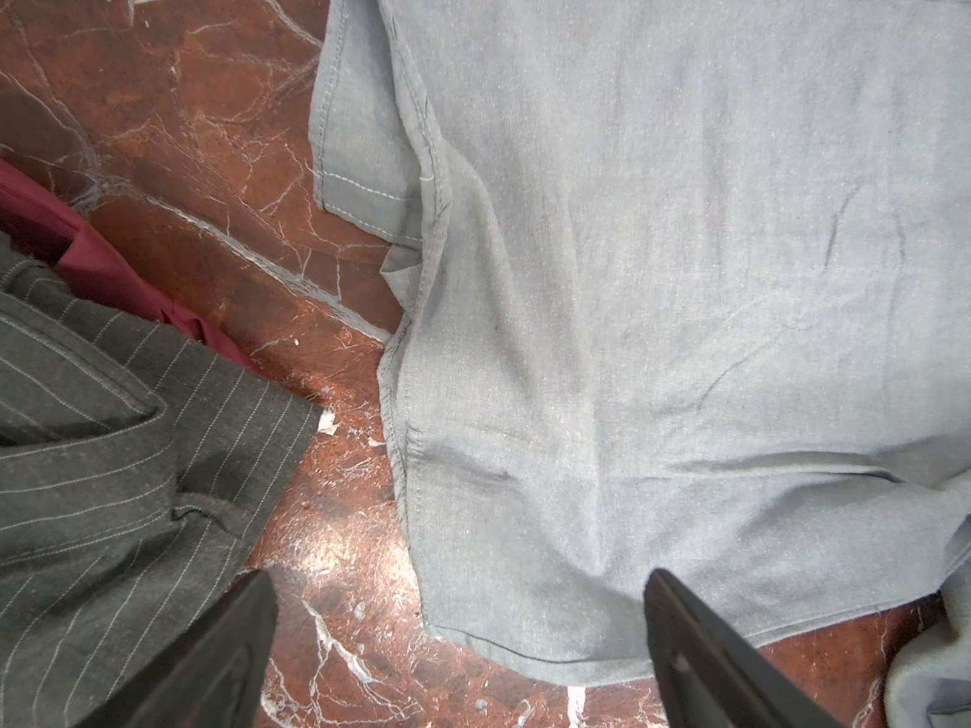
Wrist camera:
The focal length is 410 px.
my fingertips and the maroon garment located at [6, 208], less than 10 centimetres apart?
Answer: no
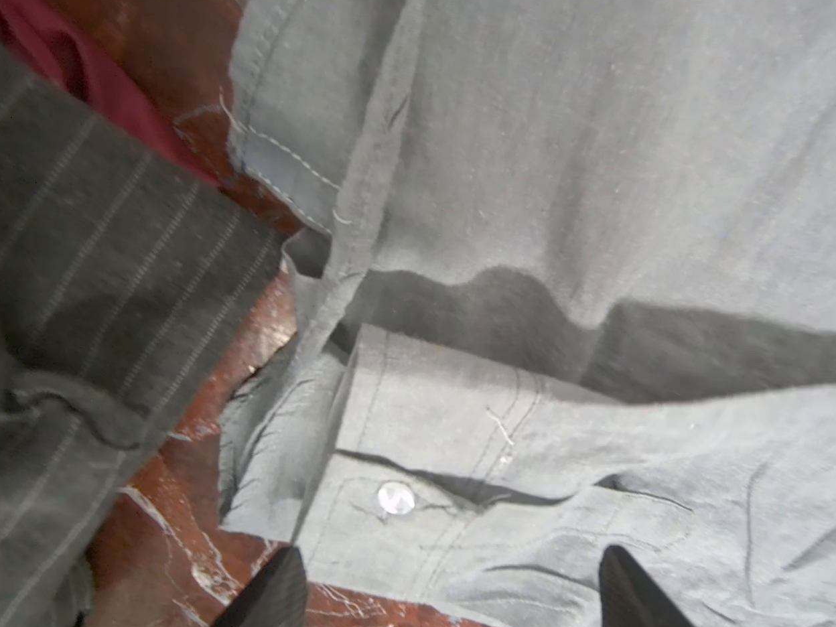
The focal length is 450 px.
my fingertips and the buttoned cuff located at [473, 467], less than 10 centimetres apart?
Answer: yes
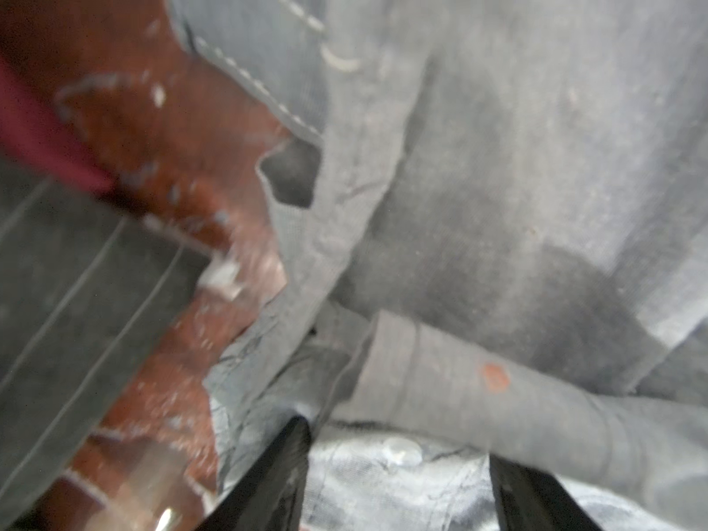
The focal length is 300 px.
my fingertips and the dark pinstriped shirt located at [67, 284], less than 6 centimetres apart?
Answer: no
